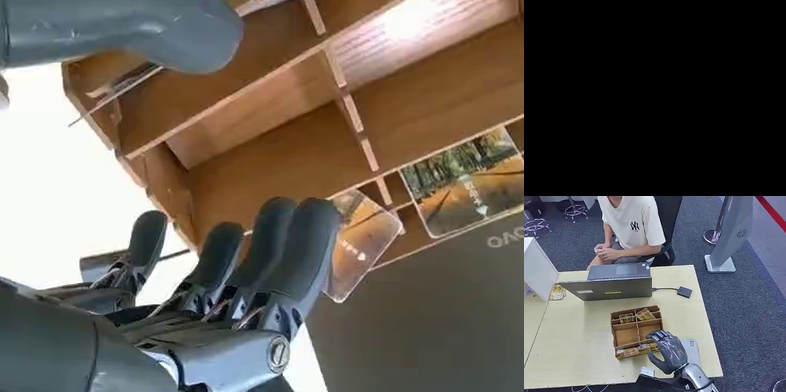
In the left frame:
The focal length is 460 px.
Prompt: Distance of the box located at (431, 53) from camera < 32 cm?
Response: Yes

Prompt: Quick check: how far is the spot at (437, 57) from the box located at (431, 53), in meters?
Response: 0.004

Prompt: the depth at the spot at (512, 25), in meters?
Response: 0.240

